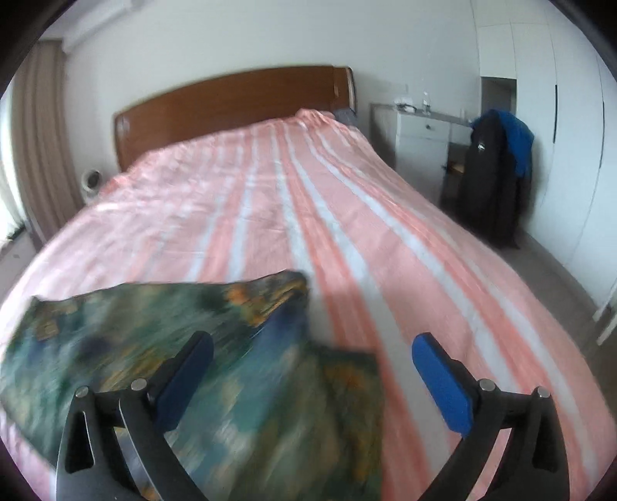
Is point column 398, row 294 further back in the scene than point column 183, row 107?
no
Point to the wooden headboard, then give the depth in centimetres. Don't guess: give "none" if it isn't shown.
column 231, row 104, 129cm
